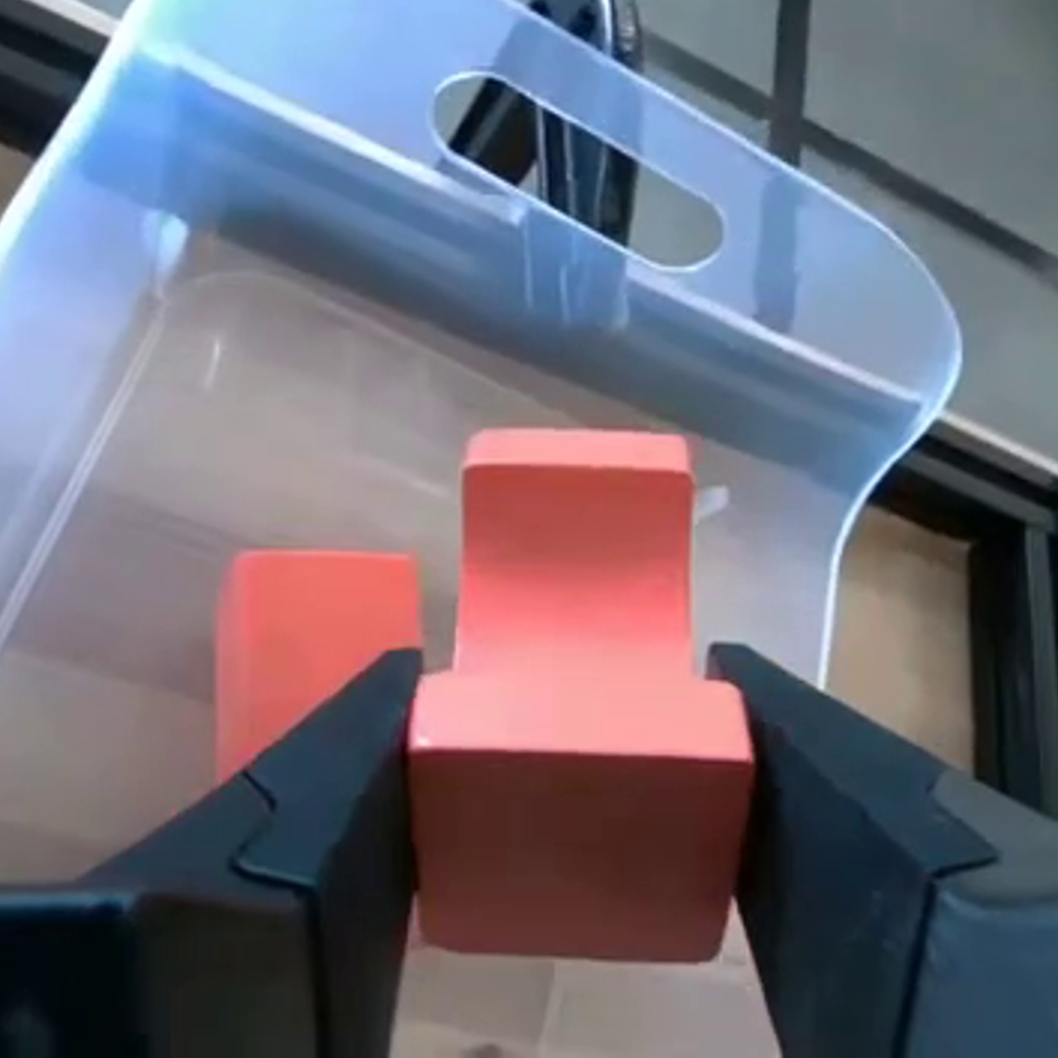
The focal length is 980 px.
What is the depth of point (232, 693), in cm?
14.8
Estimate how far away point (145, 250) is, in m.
0.20
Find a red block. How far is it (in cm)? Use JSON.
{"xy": [582, 747], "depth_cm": 8.3}
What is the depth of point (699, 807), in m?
0.09
